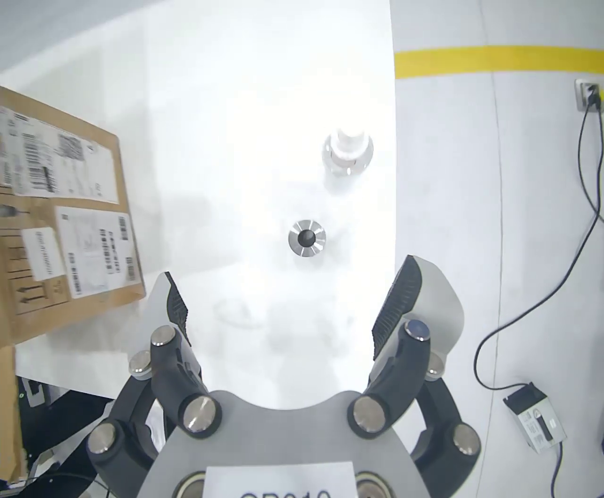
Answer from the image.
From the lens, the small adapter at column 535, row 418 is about 729 millimeters away.
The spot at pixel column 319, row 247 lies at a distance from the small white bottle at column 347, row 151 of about 111 millimeters.
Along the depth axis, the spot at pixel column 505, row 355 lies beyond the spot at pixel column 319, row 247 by 537 millimeters.
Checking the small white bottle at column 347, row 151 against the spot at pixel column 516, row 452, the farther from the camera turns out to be the spot at pixel column 516, row 452.
